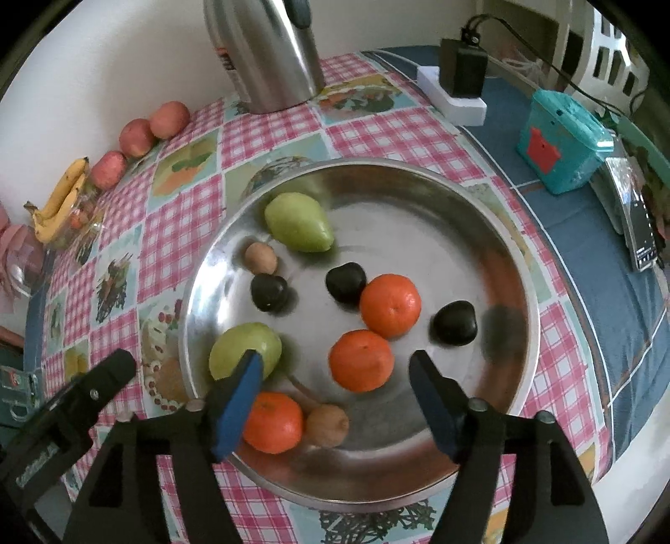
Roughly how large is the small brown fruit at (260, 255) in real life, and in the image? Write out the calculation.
True span ≈ 2.2 cm
Opposite edges: (260, 242), (260, 273)
Apparent span = 273 − 242 = 31 px
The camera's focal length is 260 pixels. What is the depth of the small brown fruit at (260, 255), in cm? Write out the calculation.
Distance from the camera = focal length × true span / apparent span = 260 × 2.2 / 31 = 18.5 cm
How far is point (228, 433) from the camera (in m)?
0.067
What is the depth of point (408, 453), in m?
0.126
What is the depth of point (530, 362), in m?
0.106
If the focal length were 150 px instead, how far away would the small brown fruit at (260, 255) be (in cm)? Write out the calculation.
Distance from the camera = focal length × true span / apparent span = 150 × 2.2 / 31 = 10.6 cm
